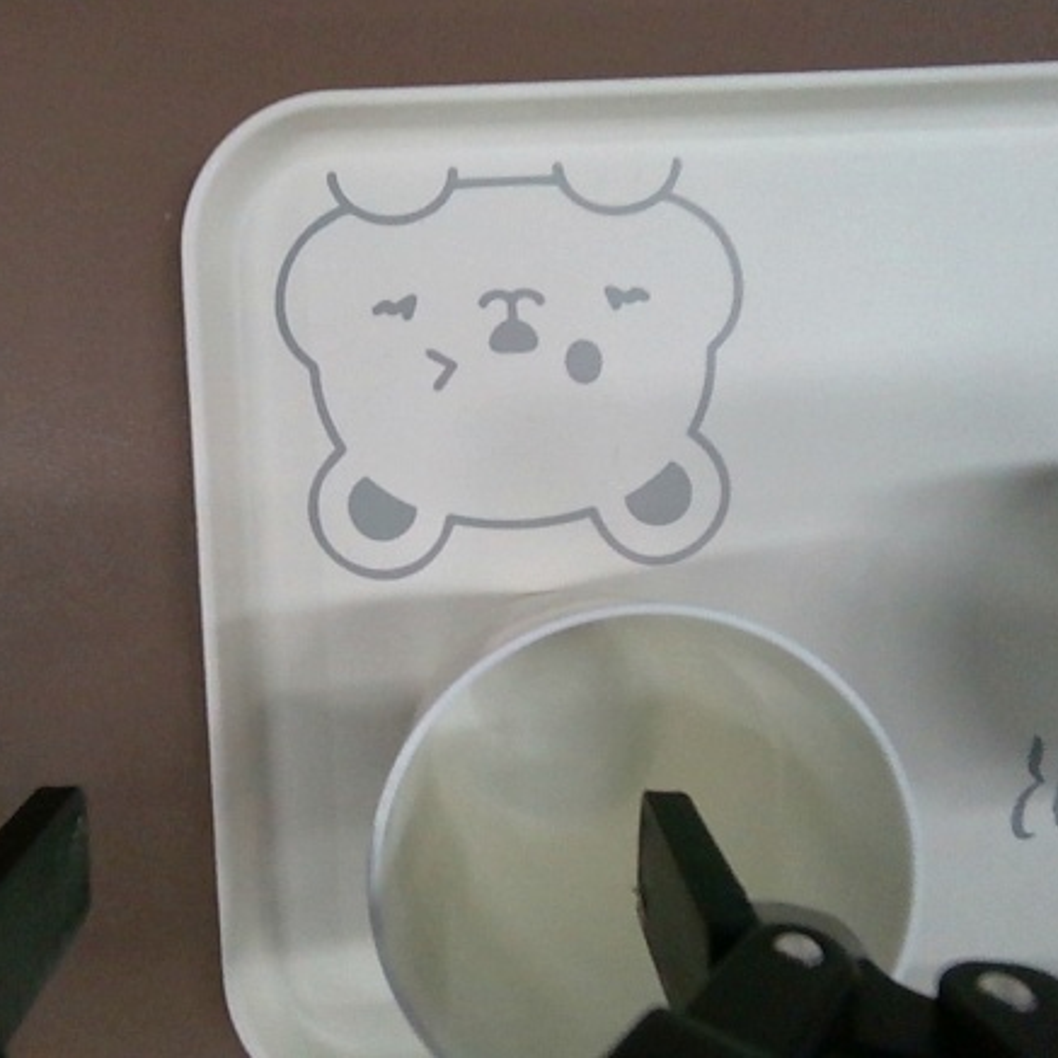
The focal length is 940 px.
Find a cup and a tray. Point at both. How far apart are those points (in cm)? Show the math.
Cup: pixel (507, 814), depth ≈ 20.9 cm
Tray: pixel (867, 427), depth ≈ 21.1 cm
Gap across the image ≈ 11.9 cm
Depth gap = 21.1 - 20.9 = 0.2 cm
Distance = √(gap across the image² + depth gap²) = √(11.9² + 0.2²) = 11.9 cm
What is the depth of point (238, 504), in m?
0.208
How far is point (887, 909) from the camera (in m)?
0.149
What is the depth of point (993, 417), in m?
0.211
